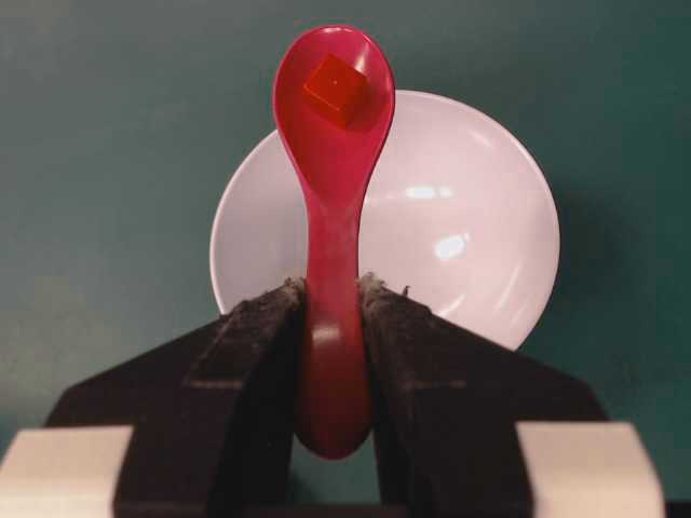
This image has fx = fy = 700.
Q: distance between the spot at pixel 244,126 and the spot at pixel 560,223, in cm? Just the number.

19.5

At what distance from the camera does the spot at pixel 649,177 appear, in cm? Just the number.

37.8

what depth is the spot at pixel 82,236 at
Measure in cm. Just the number.

41.4

